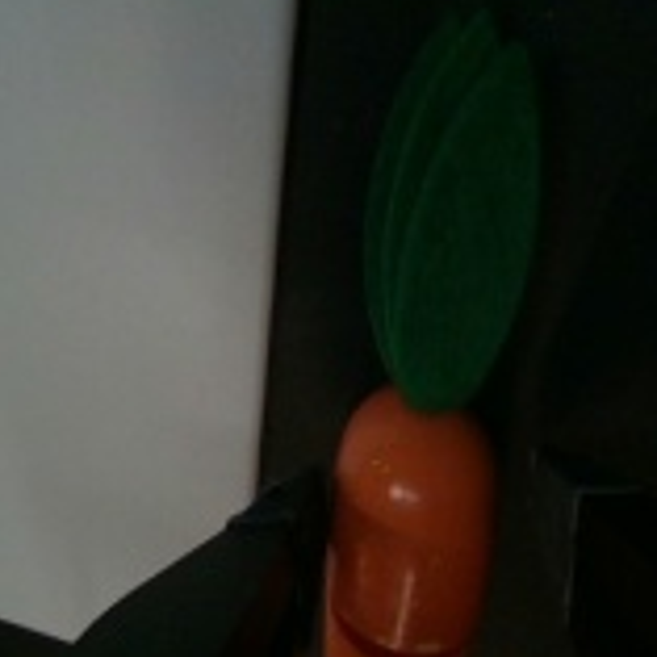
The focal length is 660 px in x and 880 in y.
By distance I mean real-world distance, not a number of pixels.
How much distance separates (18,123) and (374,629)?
0.106 metres

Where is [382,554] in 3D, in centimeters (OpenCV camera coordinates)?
(1.0, 3.2, 12.0)

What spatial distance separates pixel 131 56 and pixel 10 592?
0.432 ft

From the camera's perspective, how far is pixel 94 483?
175 millimetres

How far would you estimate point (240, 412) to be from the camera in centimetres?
15.5

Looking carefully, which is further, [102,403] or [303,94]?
[102,403]

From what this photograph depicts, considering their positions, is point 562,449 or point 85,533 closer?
point 562,449

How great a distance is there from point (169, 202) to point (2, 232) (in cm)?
4.3

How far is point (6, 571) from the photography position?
0.198 meters

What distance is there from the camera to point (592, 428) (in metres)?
0.133

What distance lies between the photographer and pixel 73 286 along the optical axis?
156 millimetres

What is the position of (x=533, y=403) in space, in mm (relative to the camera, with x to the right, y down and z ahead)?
(43, 12, 134)

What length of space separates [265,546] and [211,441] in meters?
0.059

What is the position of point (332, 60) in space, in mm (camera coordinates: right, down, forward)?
(1, -36, 123)

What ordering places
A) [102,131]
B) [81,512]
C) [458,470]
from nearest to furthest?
[458,470], [102,131], [81,512]

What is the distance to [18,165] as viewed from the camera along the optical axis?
14.9 cm

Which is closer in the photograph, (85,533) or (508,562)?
(508,562)

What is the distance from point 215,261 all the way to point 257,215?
0.043 feet

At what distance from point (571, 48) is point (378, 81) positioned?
0.111 ft

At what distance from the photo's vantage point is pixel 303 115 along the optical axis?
0.128 m

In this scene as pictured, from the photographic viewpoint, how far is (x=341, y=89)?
12.5 centimetres

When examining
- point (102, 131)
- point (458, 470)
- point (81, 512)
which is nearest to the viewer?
point (458, 470)

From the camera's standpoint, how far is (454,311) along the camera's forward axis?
0.369 feet
